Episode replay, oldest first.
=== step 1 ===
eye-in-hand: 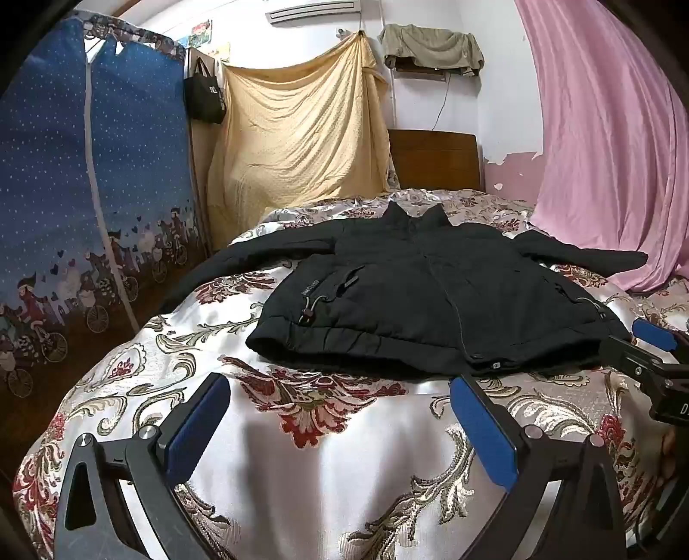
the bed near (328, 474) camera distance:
4.2 in
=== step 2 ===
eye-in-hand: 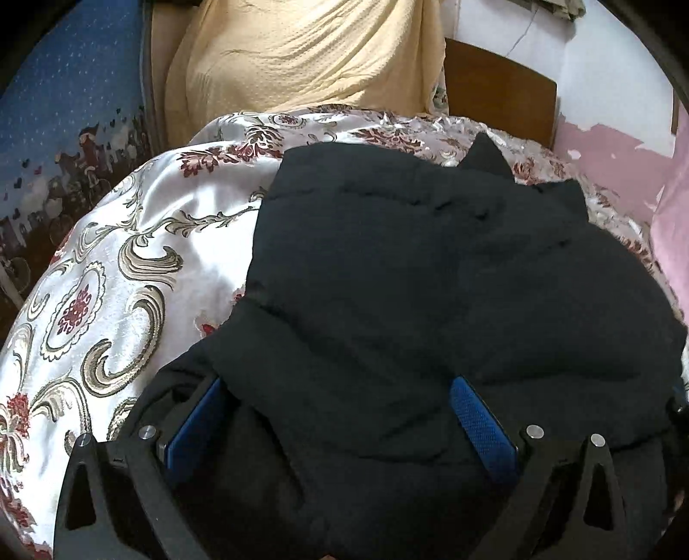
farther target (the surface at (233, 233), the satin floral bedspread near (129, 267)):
the surface at (233, 233)
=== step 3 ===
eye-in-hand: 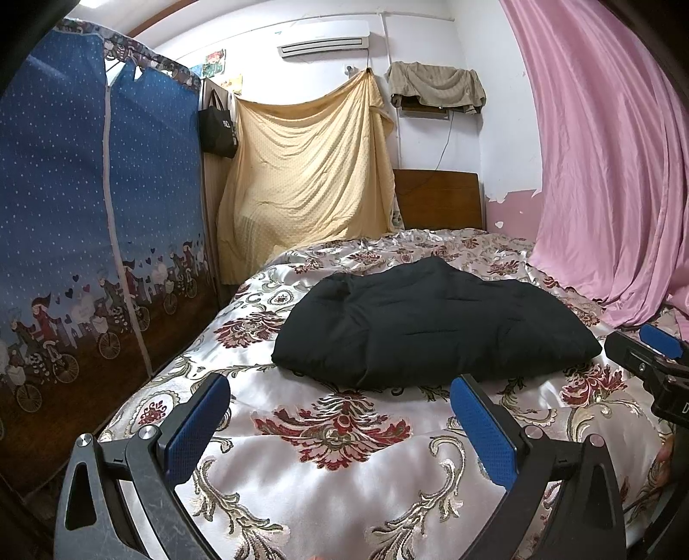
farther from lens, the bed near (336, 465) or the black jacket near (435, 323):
the black jacket
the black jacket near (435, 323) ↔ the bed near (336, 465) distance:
9.2 in
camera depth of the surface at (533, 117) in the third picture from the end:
37.1 in
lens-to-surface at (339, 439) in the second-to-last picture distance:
3.4 in
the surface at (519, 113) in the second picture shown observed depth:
36.4 in
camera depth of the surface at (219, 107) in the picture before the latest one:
26.9 in
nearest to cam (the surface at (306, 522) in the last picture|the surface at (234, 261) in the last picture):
the surface at (306, 522) in the last picture
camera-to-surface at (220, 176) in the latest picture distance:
57.3 in
